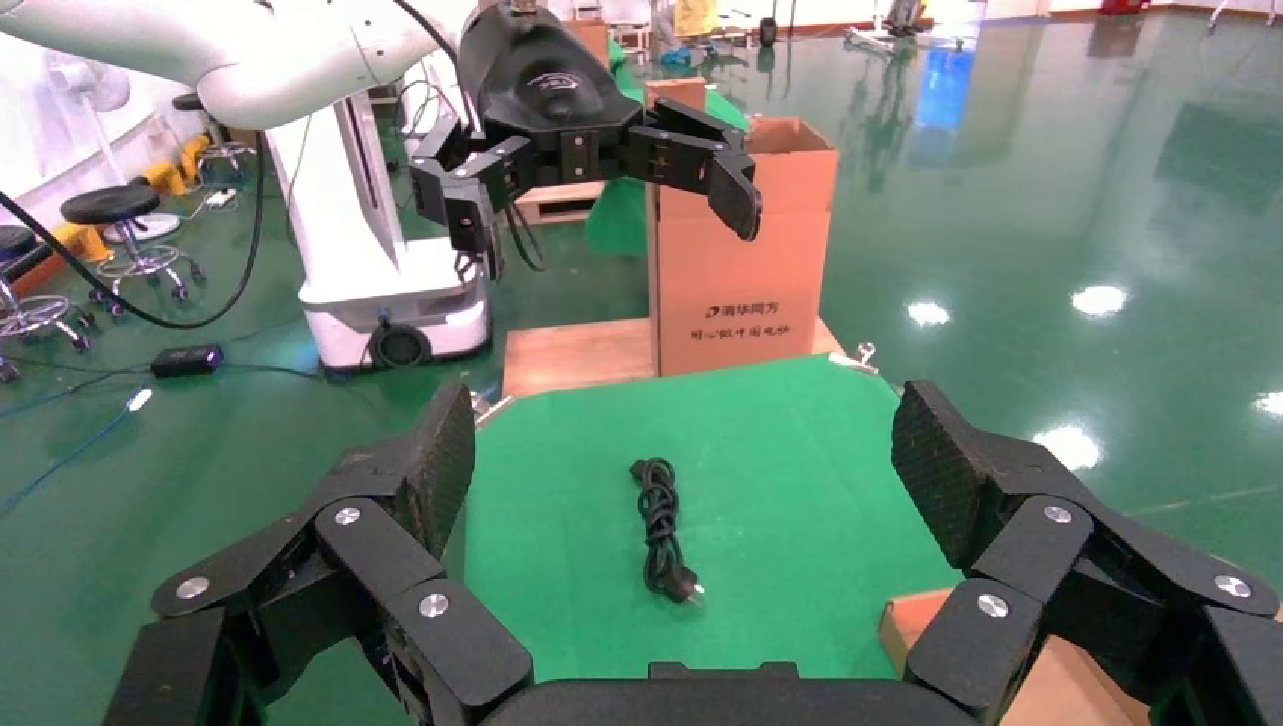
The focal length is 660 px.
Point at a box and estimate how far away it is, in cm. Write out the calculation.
Position in the image: (733, 286)
Opposite edges: (650, 249), (826, 241)
Span in pixels = √((826 − 650)² + (249 − 241)²) = 176 px
Physical span ≈ 44.0 cm
Depth = focal length × physical span ÷ span in pixels = 660 × 44.0 ÷ 176 = 165.0 cm
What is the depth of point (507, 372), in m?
2.312
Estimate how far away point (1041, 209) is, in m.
2.846
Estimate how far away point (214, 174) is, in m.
4.265
